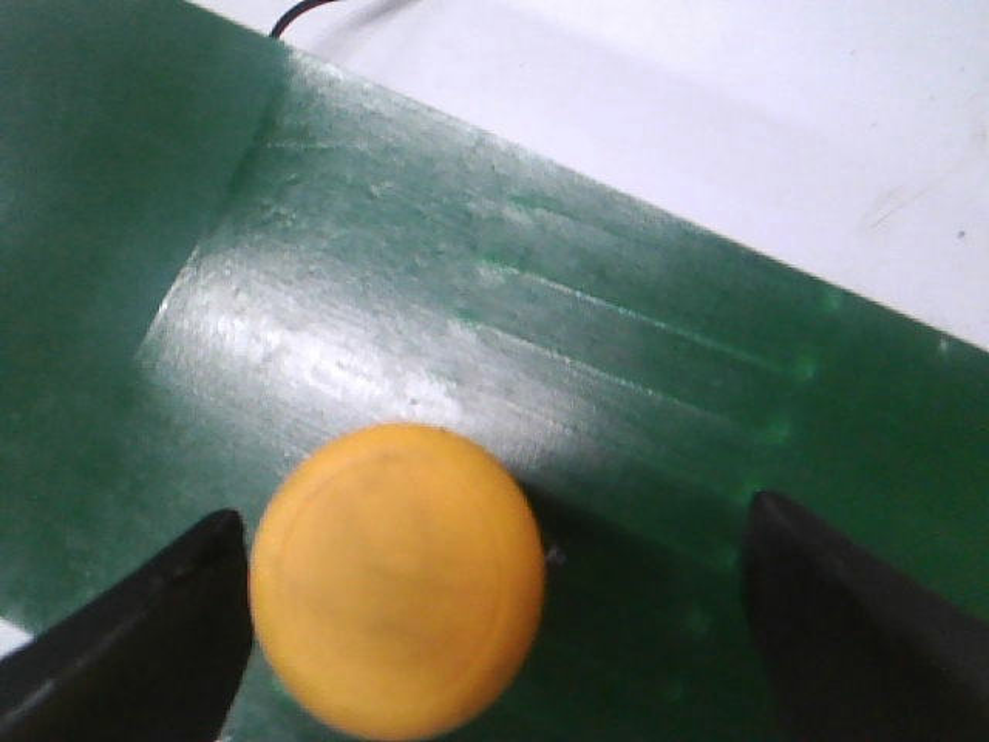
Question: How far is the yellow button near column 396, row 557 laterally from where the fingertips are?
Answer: 0.015 meters to the left.

